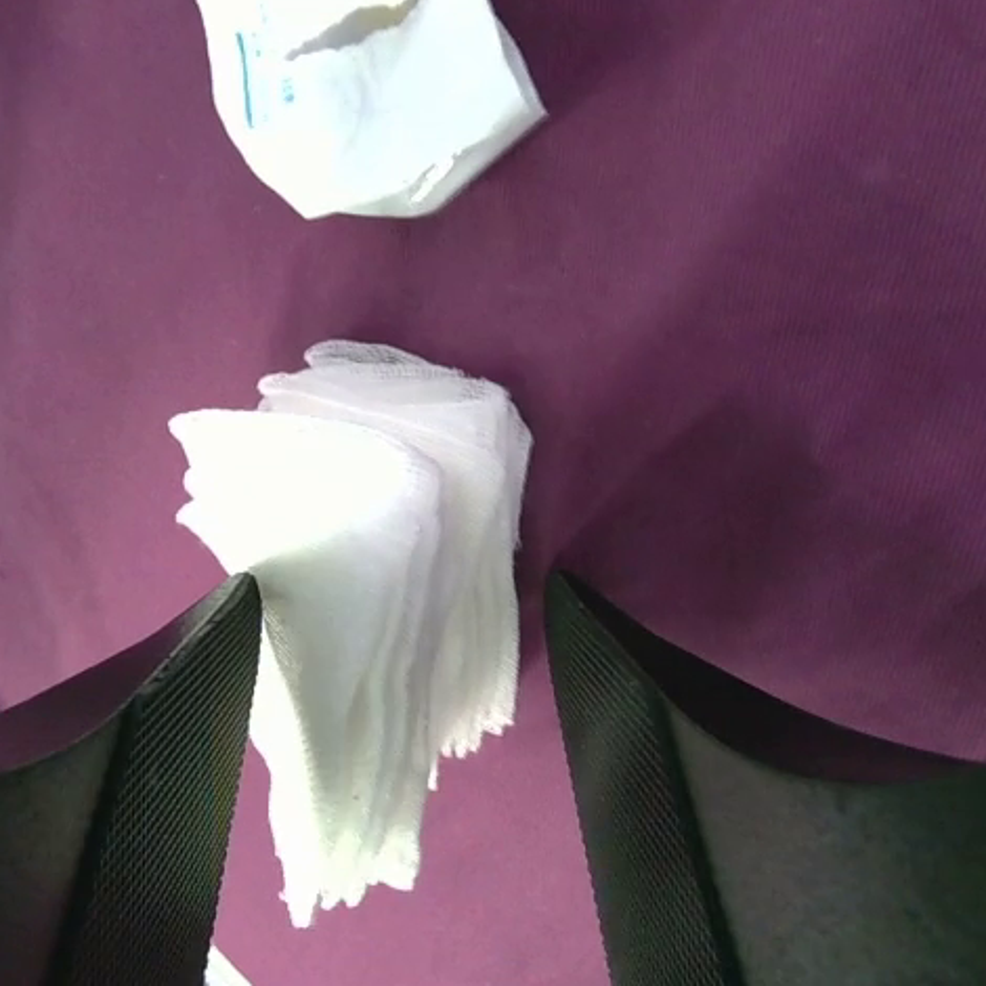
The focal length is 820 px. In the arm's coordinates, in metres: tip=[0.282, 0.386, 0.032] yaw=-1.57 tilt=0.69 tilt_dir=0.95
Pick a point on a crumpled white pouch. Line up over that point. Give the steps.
Crumpled white pouch: at (357, 82)
Spot straight below the gripper: (404, 589)
Offset right in the picture ~ -0.002 m
Offset up in the picture ~ 0.084 m
Picture right, in the arm's axes = (cos(yaw), sin(yaw)) = (cos(-1.57), sin(-1.57)) = (0.001, -1.000)
Picture up, in the arm's axes = (-sin(yaw), cos(yaw)) = (1.000, 0.001)
Move = offset right * picture right + offset up * picture up = -0.002 * (0.001, -1.000) + 0.084 * (1.000, 0.001) = (0.084, 0.002) m
New position = tip + move = (0.282, 0.386) + (0.084, 0.002) = (0.366, 0.388) m
Distance to move = sqrt(0.084**2 + 0.002**2) = 0.084 m
Lined up before moving (within 0.02 m)? 0.084 >= 0.02, so no
